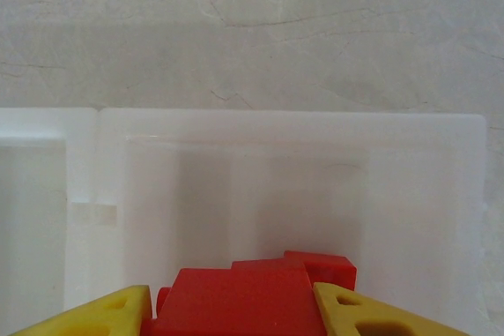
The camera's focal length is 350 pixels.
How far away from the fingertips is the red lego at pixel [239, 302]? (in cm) roughly 1.2 cm
